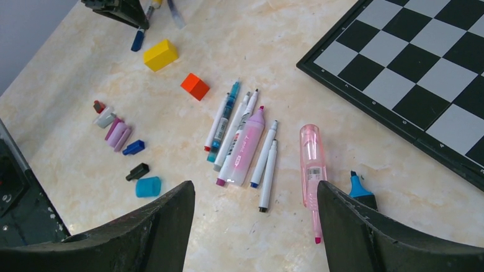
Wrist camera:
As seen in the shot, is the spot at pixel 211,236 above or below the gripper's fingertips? Below.
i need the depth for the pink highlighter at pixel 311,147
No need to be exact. Approximately 0.27 meters.
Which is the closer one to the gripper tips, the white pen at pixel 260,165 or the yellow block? The white pen.
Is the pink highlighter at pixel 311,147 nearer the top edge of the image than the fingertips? Yes.
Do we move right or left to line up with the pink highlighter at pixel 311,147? Right.
